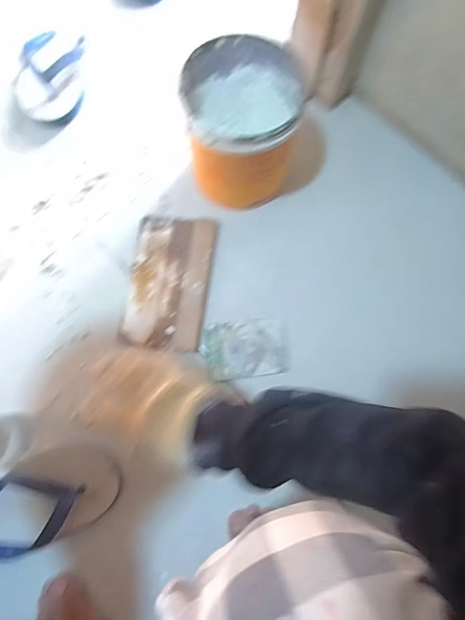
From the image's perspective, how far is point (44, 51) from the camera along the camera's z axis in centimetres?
57.0

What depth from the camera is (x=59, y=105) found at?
1.918 feet

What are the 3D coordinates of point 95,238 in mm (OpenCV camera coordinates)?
(-207, -108, 555)

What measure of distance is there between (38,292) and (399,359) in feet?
1.75

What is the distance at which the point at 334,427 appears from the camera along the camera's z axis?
297 mm

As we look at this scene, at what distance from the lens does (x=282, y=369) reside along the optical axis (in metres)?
0.51

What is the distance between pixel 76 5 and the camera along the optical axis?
0.63 meters

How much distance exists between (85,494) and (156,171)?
481 mm

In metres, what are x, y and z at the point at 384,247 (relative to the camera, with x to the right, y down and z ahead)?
(0.242, -0.100, 0.582)

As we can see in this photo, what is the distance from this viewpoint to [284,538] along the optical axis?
17.2cm

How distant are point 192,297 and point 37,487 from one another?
1.008 feet

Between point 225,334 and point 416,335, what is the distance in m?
0.29

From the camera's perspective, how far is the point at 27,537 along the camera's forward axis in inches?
17.88

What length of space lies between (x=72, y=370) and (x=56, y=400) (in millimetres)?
44

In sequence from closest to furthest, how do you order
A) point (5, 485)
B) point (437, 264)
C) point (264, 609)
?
point (264, 609) < point (5, 485) < point (437, 264)

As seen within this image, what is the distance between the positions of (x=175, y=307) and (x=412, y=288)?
0.36 metres

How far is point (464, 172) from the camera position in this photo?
56.1cm

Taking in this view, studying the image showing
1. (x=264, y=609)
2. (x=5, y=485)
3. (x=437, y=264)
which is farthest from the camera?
(x=437, y=264)

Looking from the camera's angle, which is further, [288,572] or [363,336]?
[363,336]

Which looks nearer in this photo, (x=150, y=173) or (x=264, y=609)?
(x=264, y=609)

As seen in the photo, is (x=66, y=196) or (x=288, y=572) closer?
(x=288, y=572)

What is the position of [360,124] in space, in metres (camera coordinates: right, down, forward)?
(0.216, -0.313, 0.616)

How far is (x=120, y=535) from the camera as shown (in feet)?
1.49
